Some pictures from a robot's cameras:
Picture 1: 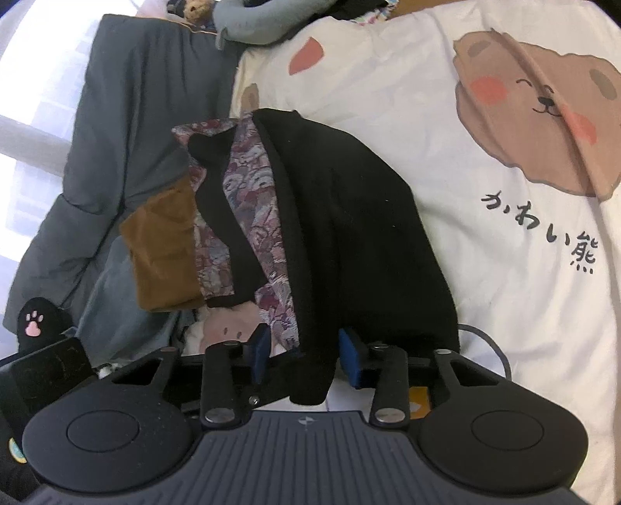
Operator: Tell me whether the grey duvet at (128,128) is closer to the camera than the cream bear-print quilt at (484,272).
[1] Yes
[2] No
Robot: [2]
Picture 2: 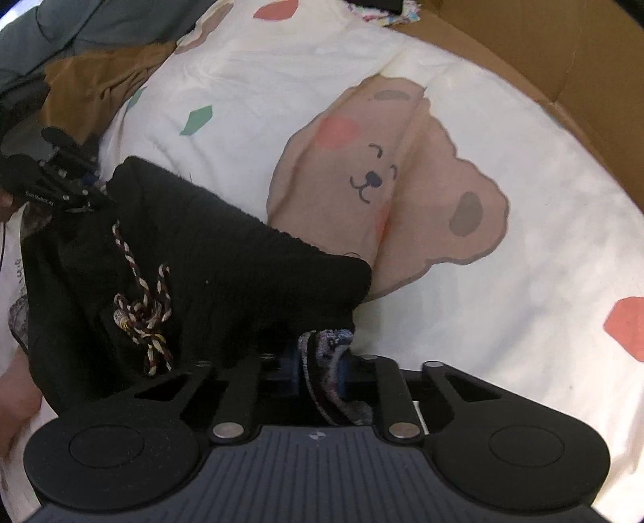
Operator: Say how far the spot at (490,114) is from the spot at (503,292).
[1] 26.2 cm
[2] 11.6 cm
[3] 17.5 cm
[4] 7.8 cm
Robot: [3]
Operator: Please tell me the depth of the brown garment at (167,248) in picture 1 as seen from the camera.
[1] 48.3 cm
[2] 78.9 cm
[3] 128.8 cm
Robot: [1]
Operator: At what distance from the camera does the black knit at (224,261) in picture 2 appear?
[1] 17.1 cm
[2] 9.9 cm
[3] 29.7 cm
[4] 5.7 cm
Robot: [1]
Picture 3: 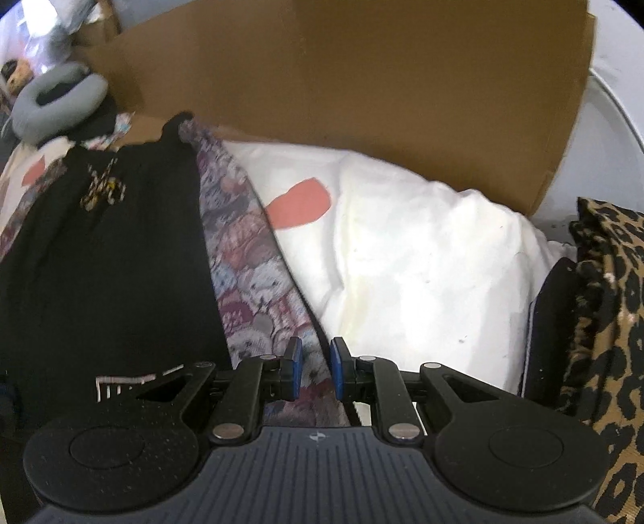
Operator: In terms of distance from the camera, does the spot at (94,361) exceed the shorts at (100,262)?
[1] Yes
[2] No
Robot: [2]
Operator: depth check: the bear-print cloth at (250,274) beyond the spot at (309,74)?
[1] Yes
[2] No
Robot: [2]
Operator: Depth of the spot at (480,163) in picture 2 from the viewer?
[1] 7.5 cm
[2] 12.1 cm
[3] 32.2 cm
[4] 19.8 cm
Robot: [4]
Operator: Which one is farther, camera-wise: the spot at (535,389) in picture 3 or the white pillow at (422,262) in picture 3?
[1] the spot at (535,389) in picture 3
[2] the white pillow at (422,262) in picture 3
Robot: [2]
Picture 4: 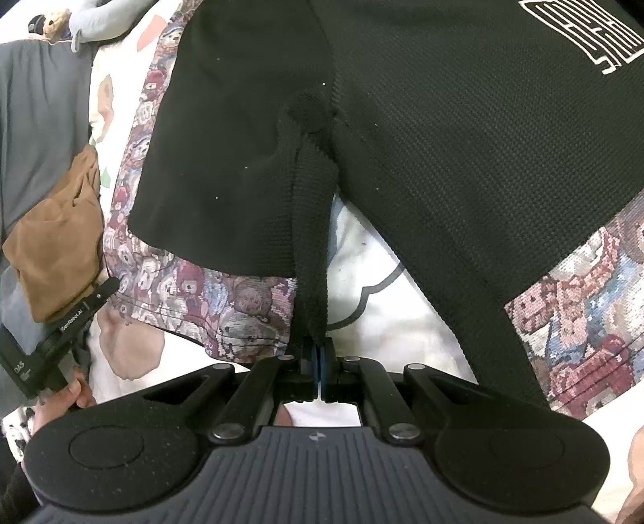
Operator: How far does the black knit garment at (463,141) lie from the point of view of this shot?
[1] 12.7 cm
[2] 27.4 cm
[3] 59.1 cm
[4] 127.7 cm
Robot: [1]
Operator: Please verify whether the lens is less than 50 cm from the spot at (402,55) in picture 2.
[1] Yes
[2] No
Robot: [1]
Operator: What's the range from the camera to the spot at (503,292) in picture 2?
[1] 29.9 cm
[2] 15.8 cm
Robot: [2]
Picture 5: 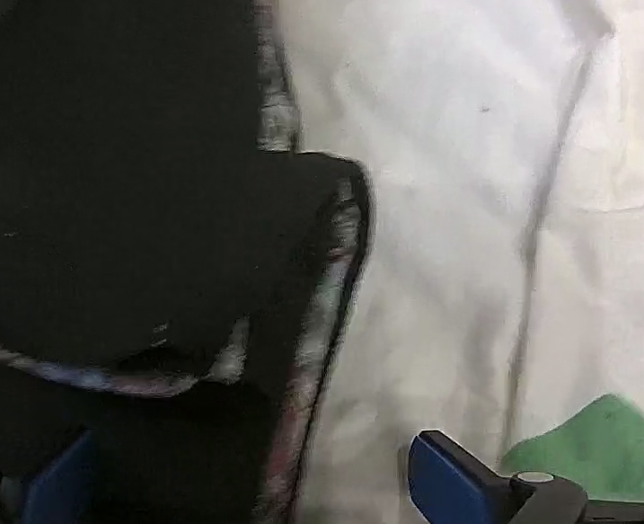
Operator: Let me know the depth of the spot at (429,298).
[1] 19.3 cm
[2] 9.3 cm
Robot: [1]
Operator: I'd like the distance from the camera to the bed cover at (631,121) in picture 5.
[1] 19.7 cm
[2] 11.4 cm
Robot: [1]
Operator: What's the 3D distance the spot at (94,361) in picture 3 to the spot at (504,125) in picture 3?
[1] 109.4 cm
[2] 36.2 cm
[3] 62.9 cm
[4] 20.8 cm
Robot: [2]
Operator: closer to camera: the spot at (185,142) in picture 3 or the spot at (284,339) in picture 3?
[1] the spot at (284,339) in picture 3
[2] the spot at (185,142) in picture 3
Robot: [1]
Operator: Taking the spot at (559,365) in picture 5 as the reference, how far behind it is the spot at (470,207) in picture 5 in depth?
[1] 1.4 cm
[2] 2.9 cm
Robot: [2]
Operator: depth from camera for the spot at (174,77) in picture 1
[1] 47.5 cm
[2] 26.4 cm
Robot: [1]
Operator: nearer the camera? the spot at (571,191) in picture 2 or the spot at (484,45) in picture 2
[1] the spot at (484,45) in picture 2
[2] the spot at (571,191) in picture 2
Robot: [2]
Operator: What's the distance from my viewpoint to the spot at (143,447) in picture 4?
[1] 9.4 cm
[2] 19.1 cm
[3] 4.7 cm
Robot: [3]
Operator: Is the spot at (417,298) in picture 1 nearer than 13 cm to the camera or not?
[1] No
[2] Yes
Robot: [1]
